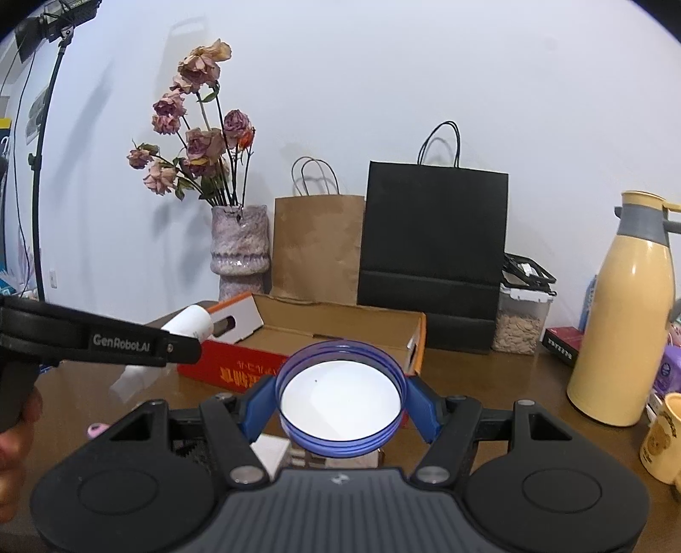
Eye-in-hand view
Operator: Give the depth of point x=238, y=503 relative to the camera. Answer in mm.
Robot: about 46 mm
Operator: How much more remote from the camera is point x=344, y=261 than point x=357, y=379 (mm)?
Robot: about 453 mm
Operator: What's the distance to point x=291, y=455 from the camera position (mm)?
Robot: about 257 mm
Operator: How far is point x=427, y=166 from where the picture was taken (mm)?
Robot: about 496 mm
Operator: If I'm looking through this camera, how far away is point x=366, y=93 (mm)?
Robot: about 568 mm
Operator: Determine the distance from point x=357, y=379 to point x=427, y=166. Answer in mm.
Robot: about 464 mm
